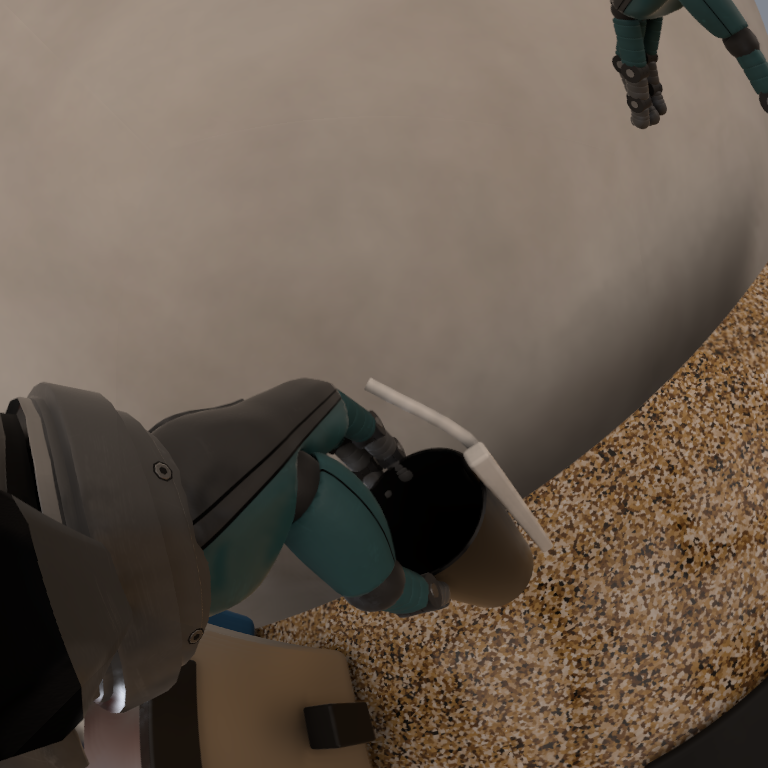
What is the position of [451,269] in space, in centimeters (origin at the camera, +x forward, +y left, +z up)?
(45.7, -9.5, 16.2)

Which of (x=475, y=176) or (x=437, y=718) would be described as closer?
(x=437, y=718)

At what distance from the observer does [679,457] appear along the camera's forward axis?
26.6 centimetres

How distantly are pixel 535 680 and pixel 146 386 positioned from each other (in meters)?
0.626

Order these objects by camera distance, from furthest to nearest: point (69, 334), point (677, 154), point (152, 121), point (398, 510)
point (677, 154) > point (69, 334) > point (152, 121) > point (398, 510)

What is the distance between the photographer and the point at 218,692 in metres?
0.177

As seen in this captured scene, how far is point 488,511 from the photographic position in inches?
5.64

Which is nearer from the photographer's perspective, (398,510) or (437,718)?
(398,510)

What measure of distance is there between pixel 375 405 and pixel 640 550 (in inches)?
17.06

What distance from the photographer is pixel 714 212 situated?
0.481 meters

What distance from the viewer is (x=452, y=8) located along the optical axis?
24.1 cm

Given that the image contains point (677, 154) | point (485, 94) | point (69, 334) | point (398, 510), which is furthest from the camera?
point (677, 154)

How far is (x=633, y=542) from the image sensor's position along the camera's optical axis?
0.822 feet

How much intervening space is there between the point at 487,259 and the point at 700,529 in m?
0.439

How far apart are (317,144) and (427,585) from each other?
1.415ft

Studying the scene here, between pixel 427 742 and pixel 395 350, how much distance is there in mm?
521

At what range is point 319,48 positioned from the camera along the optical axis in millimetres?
257

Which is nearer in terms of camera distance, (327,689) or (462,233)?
(327,689)

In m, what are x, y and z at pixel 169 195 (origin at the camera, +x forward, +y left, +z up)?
(0.315, 0.262, 0.230)

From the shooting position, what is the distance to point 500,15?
0.248 meters

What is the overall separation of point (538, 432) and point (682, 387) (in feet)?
1.356

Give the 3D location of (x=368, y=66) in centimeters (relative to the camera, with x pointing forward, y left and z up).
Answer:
(28.3, 1.9, 38.0)

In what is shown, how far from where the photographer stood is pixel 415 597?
4.22 inches
